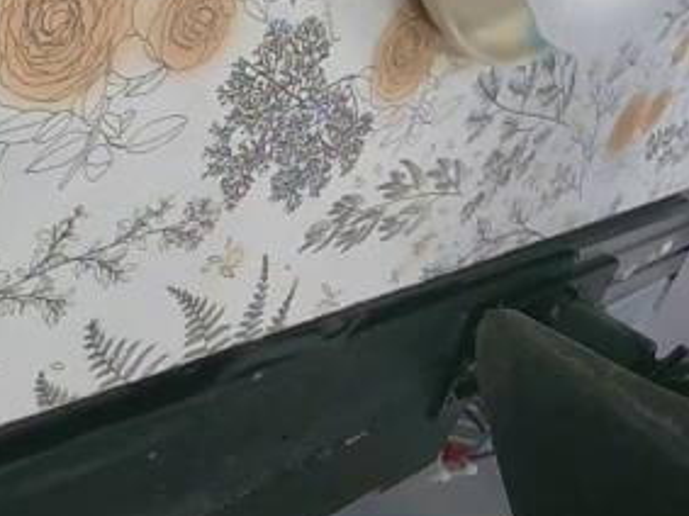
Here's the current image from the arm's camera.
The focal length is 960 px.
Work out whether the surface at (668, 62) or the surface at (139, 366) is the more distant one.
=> the surface at (668, 62)
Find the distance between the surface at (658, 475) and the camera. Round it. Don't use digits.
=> ten centimetres
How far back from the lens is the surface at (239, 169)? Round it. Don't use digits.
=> twenty-eight centimetres
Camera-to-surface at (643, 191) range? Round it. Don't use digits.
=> sixty-four centimetres
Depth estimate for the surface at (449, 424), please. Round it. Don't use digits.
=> fifty-seven centimetres
